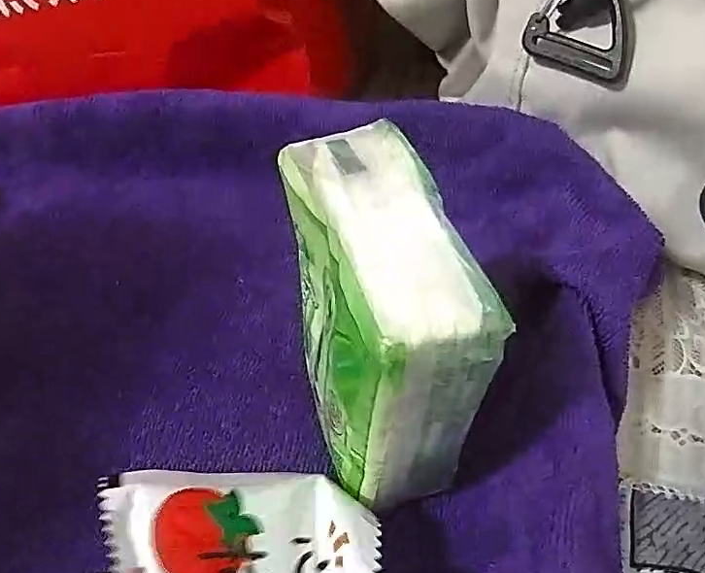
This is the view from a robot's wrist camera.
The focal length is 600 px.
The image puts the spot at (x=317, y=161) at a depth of 11.1 cm.
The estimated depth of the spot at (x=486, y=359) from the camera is 9.0 cm.
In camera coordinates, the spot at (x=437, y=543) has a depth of 12.8 cm.
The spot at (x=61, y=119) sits 21.5 cm from the camera.
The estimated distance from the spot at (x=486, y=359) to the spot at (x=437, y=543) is 6.1 cm.
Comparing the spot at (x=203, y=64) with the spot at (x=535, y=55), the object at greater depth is the spot at (x=203, y=64).
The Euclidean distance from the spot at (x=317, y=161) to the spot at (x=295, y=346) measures 7.5 cm.
